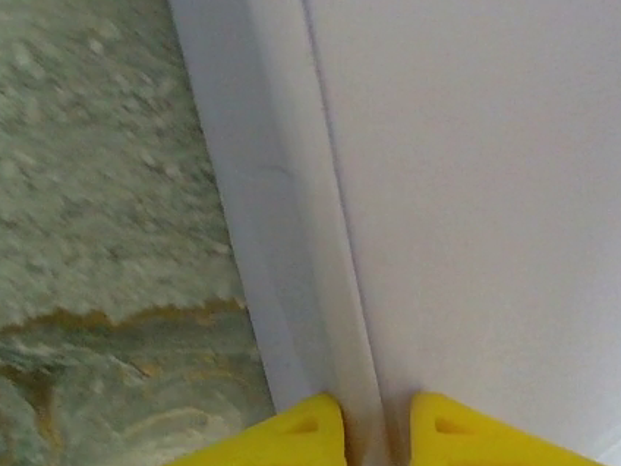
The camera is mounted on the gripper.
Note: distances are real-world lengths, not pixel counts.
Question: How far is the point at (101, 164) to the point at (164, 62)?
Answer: It's about 2.1 centimeters.

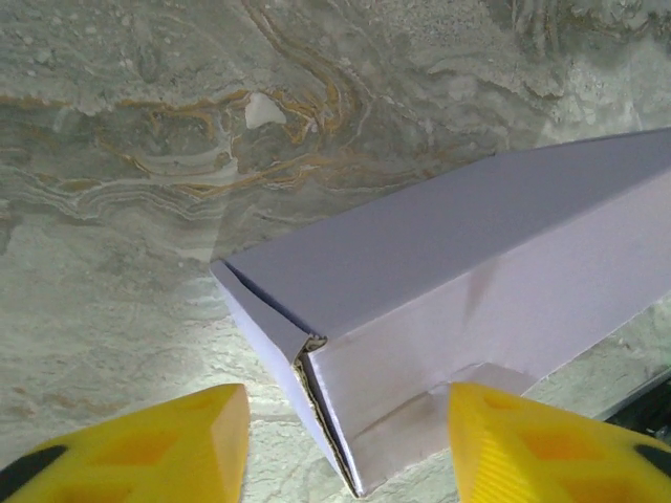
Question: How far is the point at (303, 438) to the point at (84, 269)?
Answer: It's about 15.1 centimeters.

